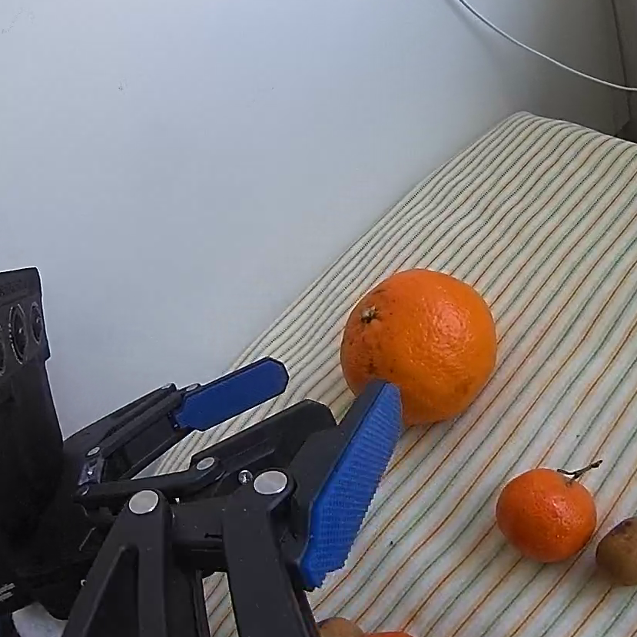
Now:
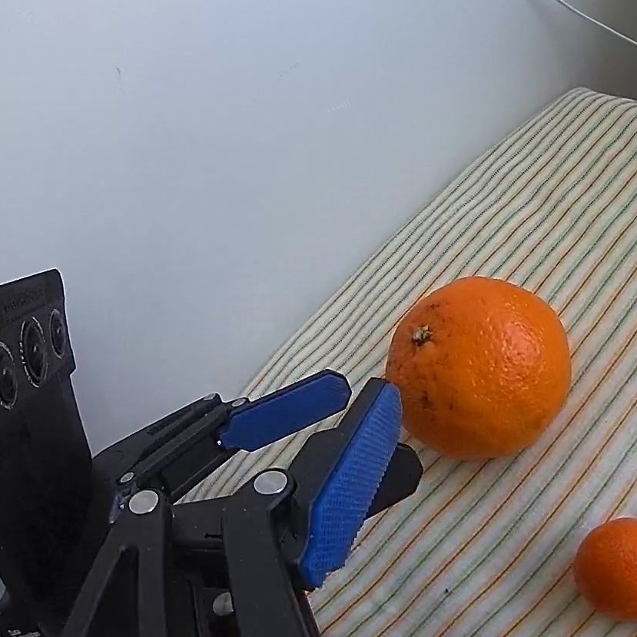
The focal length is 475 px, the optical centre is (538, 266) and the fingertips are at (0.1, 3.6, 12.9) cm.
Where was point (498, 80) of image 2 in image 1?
[446, 106]
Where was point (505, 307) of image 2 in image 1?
[437, 289]
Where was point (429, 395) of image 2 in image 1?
[374, 362]
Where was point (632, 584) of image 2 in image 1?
[544, 521]
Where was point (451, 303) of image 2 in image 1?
[394, 288]
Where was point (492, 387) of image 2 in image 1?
[425, 353]
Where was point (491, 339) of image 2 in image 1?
[424, 314]
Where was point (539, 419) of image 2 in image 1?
[466, 385]
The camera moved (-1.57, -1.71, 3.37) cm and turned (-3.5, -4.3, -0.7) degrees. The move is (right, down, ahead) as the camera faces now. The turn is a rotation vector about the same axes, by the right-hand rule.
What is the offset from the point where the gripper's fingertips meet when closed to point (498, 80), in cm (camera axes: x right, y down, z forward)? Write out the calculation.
Same point in image 1: (446, 106)
Lens distortion: too large to triangulate
Depth by eye ≈ 29.7 cm
Right of the camera ≈ -2.7 cm
Down from the camera ≈ -12.4 cm
From the fingertips = (right, down, depth) - fingertips = (-2.7, -12.4, 29.7) - (0.1, 3.6, 12.9) = (-2.8, -16.0, 16.8) cm
Between the fingers? no
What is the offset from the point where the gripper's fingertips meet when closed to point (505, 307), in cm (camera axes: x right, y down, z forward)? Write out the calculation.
Same point in image 1: (437, 289)
Lens distortion: small
Corrected for the turn = (437, 289) rotated by (3.5, 4.3, 0.7) degrees = (474, 259)
Shift in y = 259 - 307 = -48 px
Pixels from centre = 259 - 266 = -7 px
Depth = (focal length × move down - pixels from centre × move ahead) / shift = (475 × (-1.71) - (-7) × 3.37) / (-48) = (-812.25 - (-23.59)) / (-48) = -788.66 / (-48) = 16.4 cm
Right of the camera = (x - centre x) × depth / focal length = (505 - 538) × 16.4 / 475 = -1.1 cm
Down from the camera = (y - centre y) × depth / focal length = (307 - 266) × 16.4 / 475 = 1.4 cm
From the fingertips = (right, down, depth) - fingertips = (-1.1, 1.4, 16.4) - (0.1, 3.6, 12.9) = (-1.2, -2.2, 3.5) cm
Between the fingers? no
